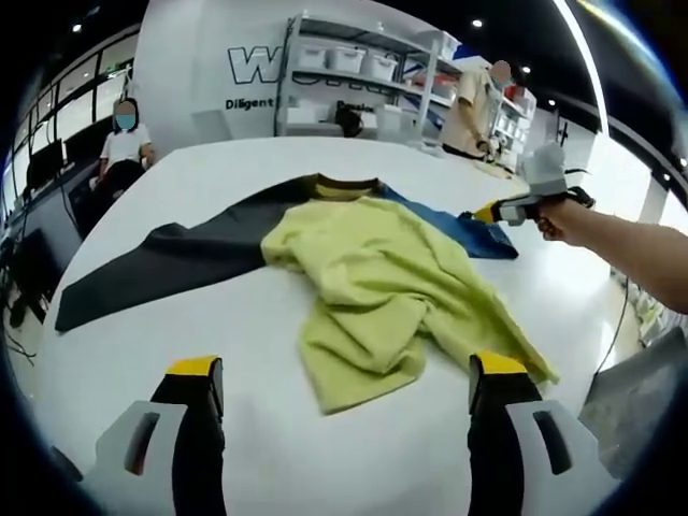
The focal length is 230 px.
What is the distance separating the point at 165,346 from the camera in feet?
0.433

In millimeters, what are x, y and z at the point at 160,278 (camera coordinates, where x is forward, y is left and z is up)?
(181, 201, -22)

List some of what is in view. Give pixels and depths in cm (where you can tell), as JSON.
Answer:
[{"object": "white wall", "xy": [215, 65]}, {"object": "shelving", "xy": [366, 65], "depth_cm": 160.0}]

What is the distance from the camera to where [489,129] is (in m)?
1.182

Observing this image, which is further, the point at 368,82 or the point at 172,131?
the point at 368,82

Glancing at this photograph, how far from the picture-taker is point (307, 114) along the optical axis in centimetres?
172.1

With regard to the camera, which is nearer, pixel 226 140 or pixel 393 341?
pixel 393 341

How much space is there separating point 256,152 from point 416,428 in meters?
0.747

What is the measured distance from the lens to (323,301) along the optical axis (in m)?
0.198

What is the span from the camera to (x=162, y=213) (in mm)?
284

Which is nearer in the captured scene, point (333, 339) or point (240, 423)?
point (240, 423)

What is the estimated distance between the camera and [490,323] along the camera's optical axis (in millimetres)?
189

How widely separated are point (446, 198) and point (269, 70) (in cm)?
244.2

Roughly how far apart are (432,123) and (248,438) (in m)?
3.603

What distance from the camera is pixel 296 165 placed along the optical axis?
526 millimetres

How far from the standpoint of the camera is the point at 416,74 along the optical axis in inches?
84.69

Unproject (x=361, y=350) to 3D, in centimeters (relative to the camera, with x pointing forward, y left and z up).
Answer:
(16.0, -0.9, -6.9)

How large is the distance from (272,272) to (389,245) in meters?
0.140
